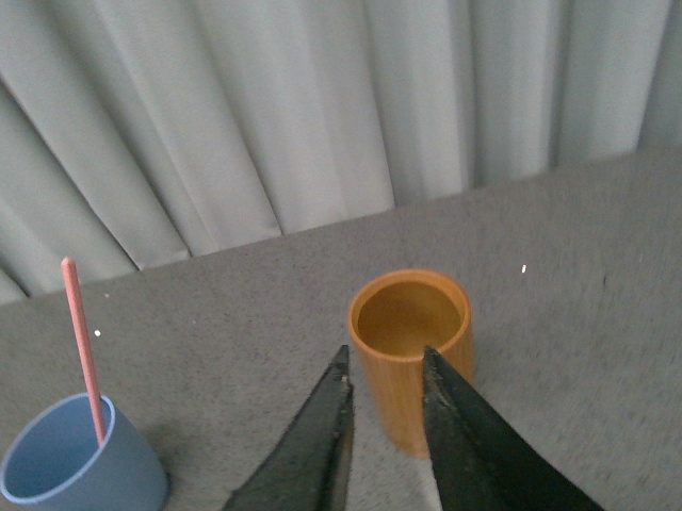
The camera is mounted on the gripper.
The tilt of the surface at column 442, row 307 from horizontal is 82 degrees.
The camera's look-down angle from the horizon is 38 degrees.
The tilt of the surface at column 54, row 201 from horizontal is 88 degrees.
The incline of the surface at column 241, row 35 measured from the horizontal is 89 degrees.
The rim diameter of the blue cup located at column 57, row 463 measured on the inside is 75 mm.
